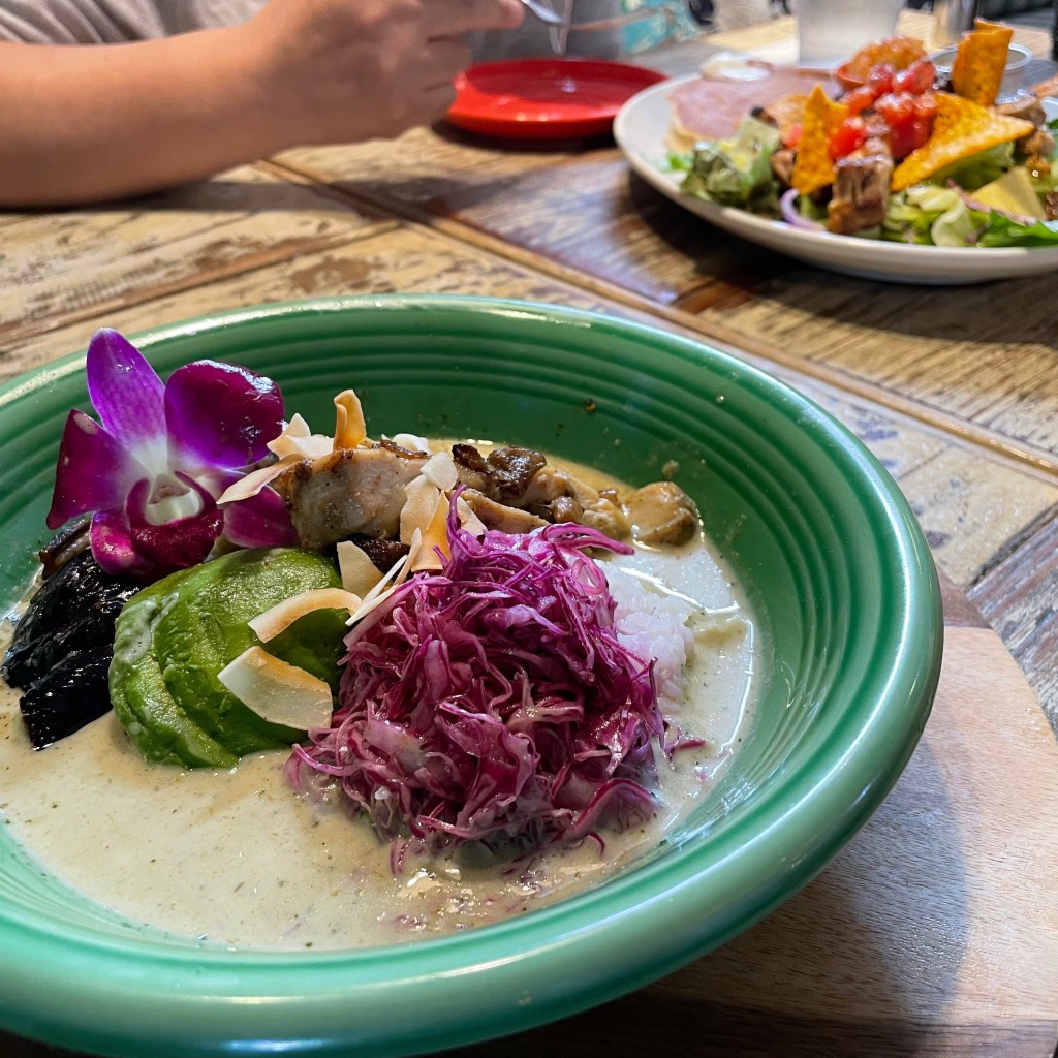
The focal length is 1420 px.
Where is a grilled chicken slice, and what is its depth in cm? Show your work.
Location: (349, 493)
Edge pixels: (290, 514), (428, 457)
Span in the image = √((428 - 290)² + (514 - 457)²) = 149 px
Physical span ≈ 4.2 cm
Distance from the camera = focal length · physical span / span in the image = 1420 · 4.2 / 149 = 40.0 cm
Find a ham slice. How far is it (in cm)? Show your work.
Location: (733, 99)
Edge pixels: (671, 123), (817, 70)
Span in the image = √((817 - 671)² + (123 - 70)²) = 155 px
Physical span ≈ 8.0 cm
Distance from the camera = focal length · physical span / span in the image = 1420 · 8.0 / 155 = 73.3 cm
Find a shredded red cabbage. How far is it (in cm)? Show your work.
Location: (494, 698)
Edge pixels: (298, 784), (615, 631)
Span in the image = √((615 - 298)² + (784 - 631)²) = 352 px
Physical span ≈ 9.3 cm
Distance from the camera = focal length · physical span / span in the image = 1420 · 9.3 / 352 = 37.5 cm
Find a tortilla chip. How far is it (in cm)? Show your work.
Location: (957, 137)
Edge pixels: (893, 172), (1019, 118)
Span in the image = √((1019 - 893)² + (172 - 118)²) = 137 px
Physical span ≈ 6.0 cm
Distance from the camera = focal length · physical span / span in the image = 1420 · 6.0 / 137 = 62.2 cm
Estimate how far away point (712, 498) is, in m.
0.440
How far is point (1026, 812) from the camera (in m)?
0.376
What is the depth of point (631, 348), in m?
0.454
